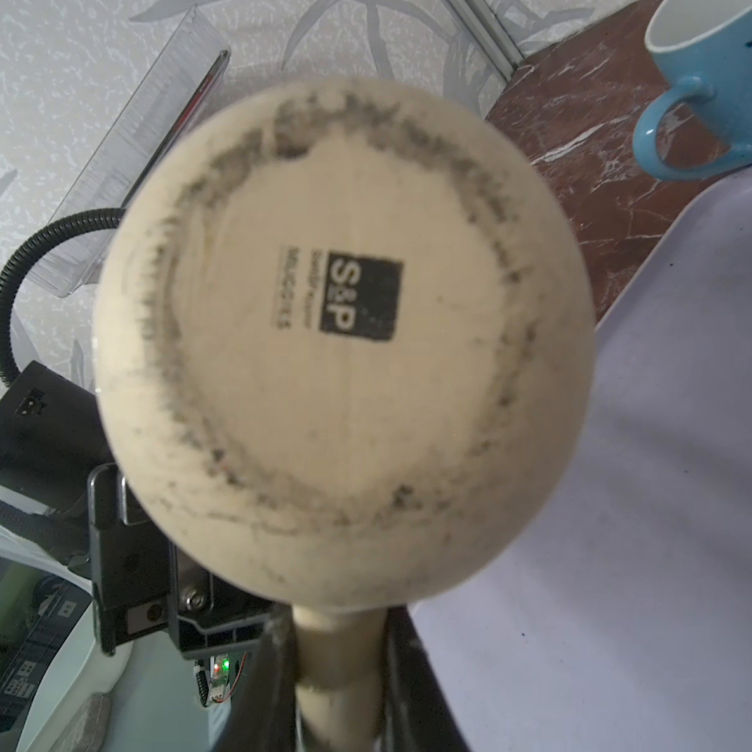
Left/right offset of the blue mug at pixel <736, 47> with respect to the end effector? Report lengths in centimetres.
19.8 right

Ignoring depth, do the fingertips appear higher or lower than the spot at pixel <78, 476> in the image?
lower

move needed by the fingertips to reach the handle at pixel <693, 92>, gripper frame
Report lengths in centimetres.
19.7 right / 11.1 up / 20.5 forward

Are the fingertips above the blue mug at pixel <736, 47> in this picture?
no

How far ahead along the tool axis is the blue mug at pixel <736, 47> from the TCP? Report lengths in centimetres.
18.8

